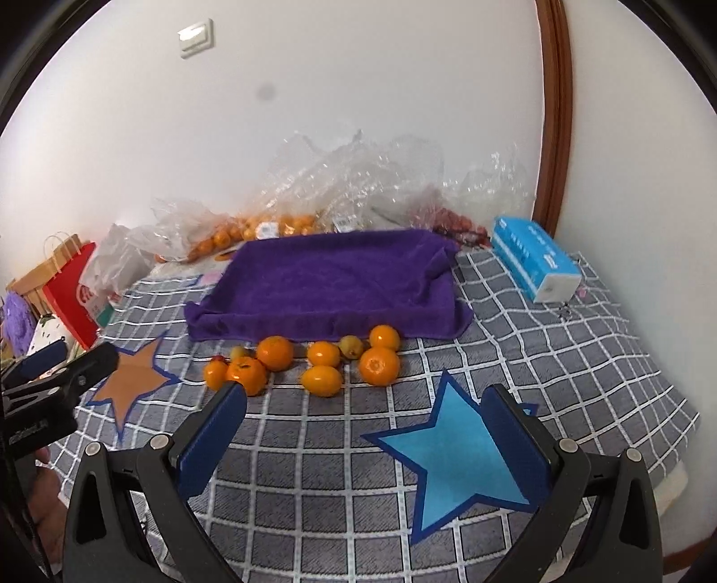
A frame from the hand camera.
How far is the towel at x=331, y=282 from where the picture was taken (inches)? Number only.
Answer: 16.1
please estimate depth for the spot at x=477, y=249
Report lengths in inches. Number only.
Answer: 17.6
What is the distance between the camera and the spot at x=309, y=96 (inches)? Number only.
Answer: 17.2
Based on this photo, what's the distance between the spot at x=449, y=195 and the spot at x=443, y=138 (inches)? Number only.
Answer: 5.3
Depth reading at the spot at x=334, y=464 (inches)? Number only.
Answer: 8.2
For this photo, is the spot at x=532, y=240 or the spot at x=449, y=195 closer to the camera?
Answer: spot at x=532, y=240
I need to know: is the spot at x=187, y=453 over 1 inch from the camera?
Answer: yes
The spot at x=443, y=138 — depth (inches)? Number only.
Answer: 19.7
